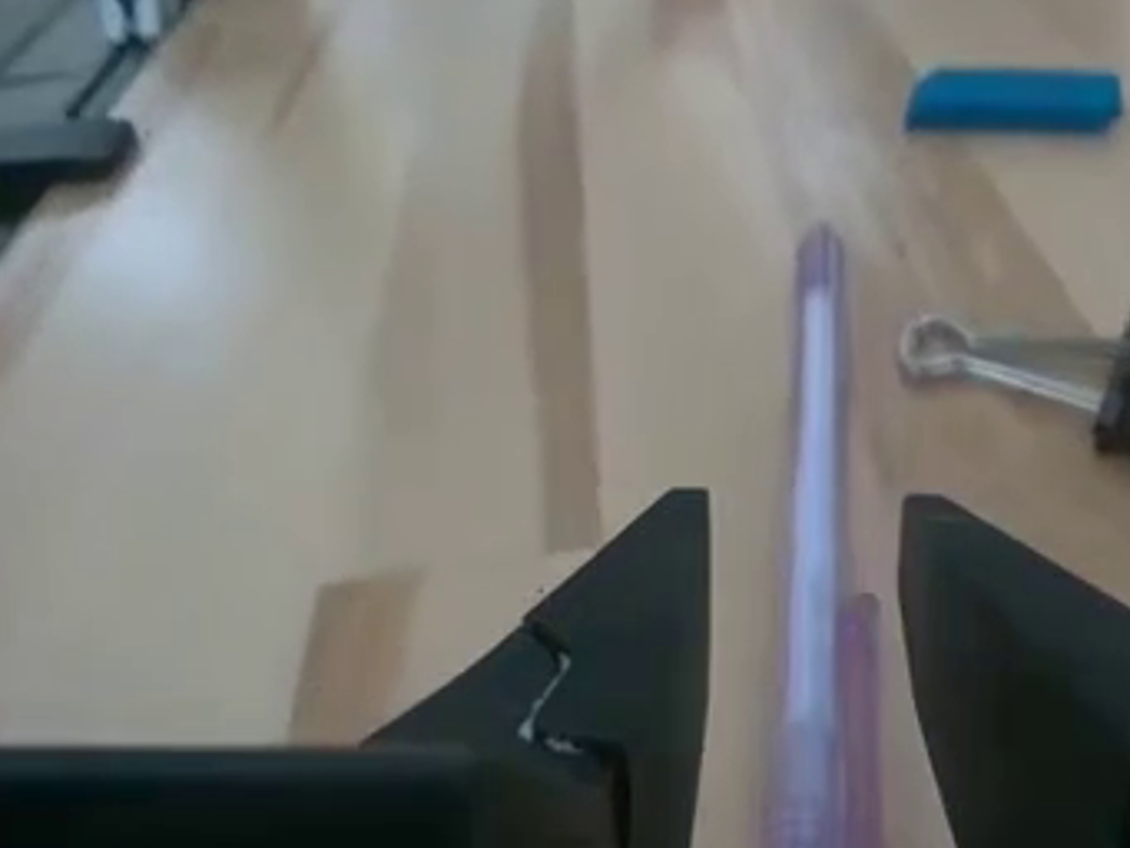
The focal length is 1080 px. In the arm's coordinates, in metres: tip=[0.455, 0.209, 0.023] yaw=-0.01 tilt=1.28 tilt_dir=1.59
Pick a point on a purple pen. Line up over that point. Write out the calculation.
Purple pen: pixel (816, 571)
Where the gripper would land: (818, 735)
Offset right in the picture: about 0.003 m
Offset up in the picture: about 0.026 m
Picture right, in the arm's axes = (cos(yaw), sin(yaw)) = (cos(-0.01), sin(-0.01)) = (1.000, -0.010)
Picture up, in the arm's axes = (-sin(yaw), cos(yaw)) = (0.010, 1.000)
Move = offset right * picture right + offset up * picture up = 0.003 * (1.000, -0.010) + 0.026 * (0.010, 1.000) = (0.003, 0.026) m
New position = tip + move = (0.455, 0.209) + (0.003, 0.026) = (0.458, 0.235) m
Length of the move = sqrt(0.003^2 + 0.026^2) = 0.026 m
Lined up to begin with (within 0.02 m)? 0.026 >= 0.02, so no
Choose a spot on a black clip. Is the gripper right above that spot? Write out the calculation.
Black clip: pixel (1125, 375)
Where the gripper would land: (818, 735)
Offset right in the picture: about 0.055 m
Offset up in the picture: about 0.061 m
Picture right, in the arm's axes = (cos(yaw), sin(yaw)) = (cos(-0.01), sin(-0.01)) = (1.000, -0.010)
Picture up, in the arm's axes = (-sin(yaw), cos(yaw)) = (0.010, 1.000)
Move = offset right * picture right + offset up * picture up = 0.055 * (1.000, -0.010) + 0.061 * (0.010, 1.000) = (0.056, 0.060) m
New position = tip + move = (0.455, 0.209) + (0.056, 0.060) = (0.511, 0.269) m
Length of the move = sqrt(0.056^2 + 0.060^2) = 0.082 m
Lined up (within 0.02 m)? 0.082 >= 0.02, so no
